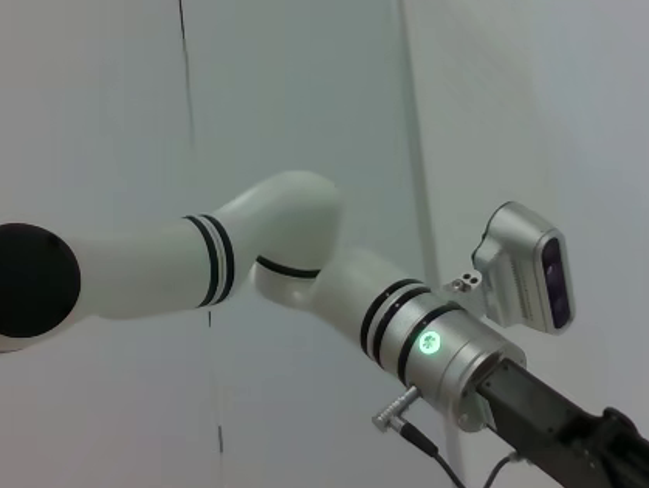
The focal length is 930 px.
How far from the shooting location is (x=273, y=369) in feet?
4.985

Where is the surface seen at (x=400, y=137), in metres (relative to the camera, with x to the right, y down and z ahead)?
(0.128, -0.180, 1.569)

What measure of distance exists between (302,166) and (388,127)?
158 mm

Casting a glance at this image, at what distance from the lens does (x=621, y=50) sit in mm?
922

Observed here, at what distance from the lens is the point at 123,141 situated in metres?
1.560

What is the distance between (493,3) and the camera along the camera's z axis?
1209 millimetres

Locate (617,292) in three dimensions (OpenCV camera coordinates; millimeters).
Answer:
(303, 50, 971)

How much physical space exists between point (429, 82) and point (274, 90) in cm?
27.4

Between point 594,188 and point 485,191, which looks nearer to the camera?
point 594,188

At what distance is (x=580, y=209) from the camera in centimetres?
103.0

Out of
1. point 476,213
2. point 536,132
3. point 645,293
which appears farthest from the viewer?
point 476,213

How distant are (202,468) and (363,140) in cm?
59.1

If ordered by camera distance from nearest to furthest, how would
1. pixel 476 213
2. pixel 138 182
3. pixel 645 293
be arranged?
pixel 645 293 → pixel 476 213 → pixel 138 182

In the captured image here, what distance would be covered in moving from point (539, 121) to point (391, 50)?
1.756 ft

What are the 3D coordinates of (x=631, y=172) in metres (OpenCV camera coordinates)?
(0.304, -0.071, 0.925)

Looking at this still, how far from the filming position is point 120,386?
1511mm

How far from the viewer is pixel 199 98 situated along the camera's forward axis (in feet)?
5.161

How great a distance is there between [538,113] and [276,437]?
2.278 ft

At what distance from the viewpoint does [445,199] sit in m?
1.439

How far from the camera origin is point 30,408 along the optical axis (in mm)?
1504

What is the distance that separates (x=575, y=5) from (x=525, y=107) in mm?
165

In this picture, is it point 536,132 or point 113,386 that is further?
point 113,386

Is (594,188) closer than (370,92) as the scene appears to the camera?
Yes
